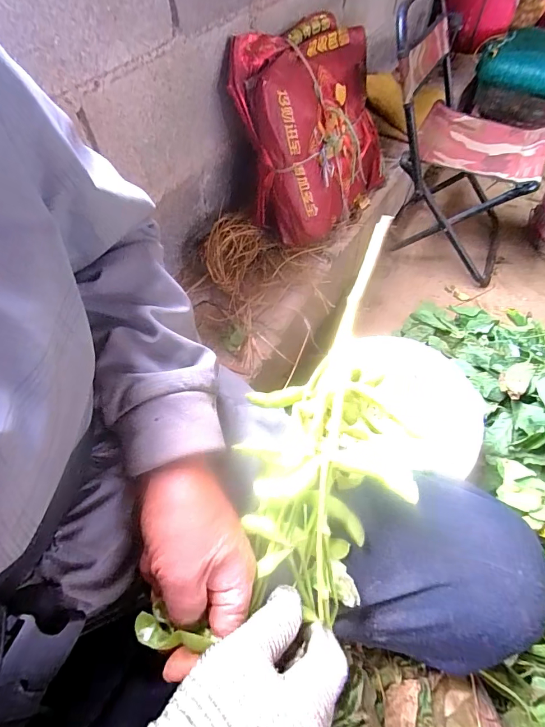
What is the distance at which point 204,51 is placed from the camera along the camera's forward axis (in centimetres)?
62.0

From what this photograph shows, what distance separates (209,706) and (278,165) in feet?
2.508

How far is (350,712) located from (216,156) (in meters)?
0.827

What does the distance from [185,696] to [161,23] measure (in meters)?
0.744

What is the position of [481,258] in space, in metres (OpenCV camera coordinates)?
(0.637, -0.321, 1.142)

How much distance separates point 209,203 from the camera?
0.810 metres

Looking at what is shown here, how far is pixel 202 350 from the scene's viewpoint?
298mm

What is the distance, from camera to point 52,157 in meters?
0.191

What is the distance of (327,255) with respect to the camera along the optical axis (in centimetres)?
85.4

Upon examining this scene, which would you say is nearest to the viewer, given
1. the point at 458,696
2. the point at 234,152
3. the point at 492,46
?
the point at 458,696

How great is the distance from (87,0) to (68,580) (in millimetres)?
603

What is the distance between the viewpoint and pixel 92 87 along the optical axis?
492 mm

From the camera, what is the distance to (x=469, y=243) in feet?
3.820

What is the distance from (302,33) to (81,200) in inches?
31.60

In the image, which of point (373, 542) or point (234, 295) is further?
point (234, 295)

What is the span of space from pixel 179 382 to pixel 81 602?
0.447ft

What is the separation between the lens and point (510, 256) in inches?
46.30

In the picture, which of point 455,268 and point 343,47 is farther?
point 455,268

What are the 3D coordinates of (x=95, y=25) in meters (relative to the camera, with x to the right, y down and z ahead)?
(-0.217, -0.415, 0.457)

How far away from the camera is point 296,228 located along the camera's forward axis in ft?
2.624

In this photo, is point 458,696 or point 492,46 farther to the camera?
point 492,46

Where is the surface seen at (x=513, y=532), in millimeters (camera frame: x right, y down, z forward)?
(185, 128, 294)

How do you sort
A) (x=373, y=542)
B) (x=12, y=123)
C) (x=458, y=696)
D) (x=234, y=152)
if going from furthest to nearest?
(x=234, y=152), (x=458, y=696), (x=373, y=542), (x=12, y=123)
